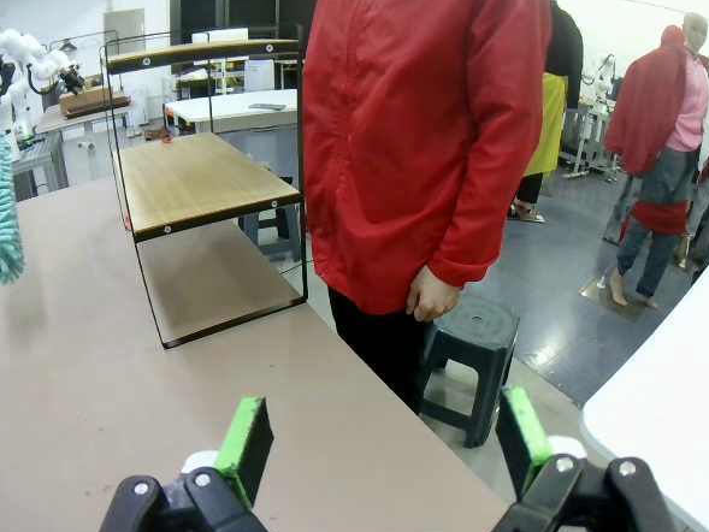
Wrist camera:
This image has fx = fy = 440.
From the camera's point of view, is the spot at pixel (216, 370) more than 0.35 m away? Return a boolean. True
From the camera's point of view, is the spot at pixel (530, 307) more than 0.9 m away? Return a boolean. True
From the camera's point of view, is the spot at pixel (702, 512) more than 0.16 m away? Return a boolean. True
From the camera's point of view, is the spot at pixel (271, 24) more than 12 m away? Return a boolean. False
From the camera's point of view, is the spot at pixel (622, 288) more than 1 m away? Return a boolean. True
